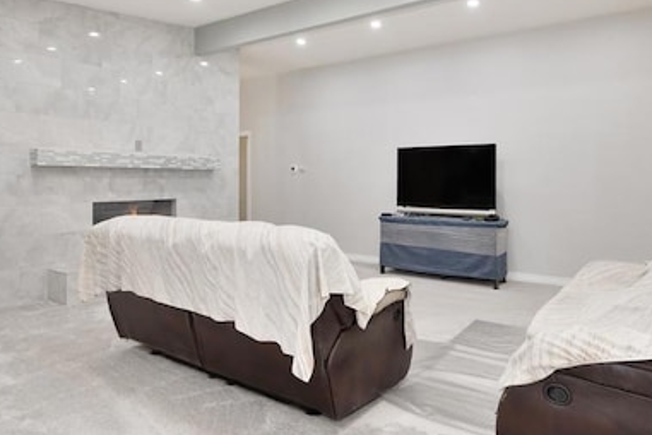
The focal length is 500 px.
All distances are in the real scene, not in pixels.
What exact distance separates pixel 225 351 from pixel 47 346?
1.72m

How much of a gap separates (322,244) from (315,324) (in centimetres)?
37

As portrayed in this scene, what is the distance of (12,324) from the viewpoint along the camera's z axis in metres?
4.37

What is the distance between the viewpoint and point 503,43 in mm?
5604

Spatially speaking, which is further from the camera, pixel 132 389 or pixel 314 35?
pixel 314 35

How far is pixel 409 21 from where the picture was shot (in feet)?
17.2

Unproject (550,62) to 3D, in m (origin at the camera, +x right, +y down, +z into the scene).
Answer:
(2.53, -1.74, 5.31)

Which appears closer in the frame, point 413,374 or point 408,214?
point 413,374

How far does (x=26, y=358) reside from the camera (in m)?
3.53

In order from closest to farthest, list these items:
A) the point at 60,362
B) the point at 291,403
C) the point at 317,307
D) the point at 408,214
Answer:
the point at 317,307
the point at 291,403
the point at 60,362
the point at 408,214

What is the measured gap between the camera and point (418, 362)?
326 cm

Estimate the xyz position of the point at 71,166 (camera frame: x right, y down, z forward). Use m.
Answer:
(-2.57, -0.53, 5.21)

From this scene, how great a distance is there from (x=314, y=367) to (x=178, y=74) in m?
4.66

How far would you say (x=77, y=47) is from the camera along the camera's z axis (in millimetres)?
5212

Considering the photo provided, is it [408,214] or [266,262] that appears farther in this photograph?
[408,214]

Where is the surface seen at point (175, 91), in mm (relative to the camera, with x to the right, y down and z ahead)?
(-1776, -1517, 5957)

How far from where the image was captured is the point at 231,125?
6.48 metres

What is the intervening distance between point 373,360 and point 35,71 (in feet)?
14.7

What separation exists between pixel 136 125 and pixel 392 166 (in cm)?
323

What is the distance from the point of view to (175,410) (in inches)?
106

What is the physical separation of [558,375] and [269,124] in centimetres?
704

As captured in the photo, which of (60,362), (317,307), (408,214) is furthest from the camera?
(408,214)

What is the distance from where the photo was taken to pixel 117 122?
5.55 metres
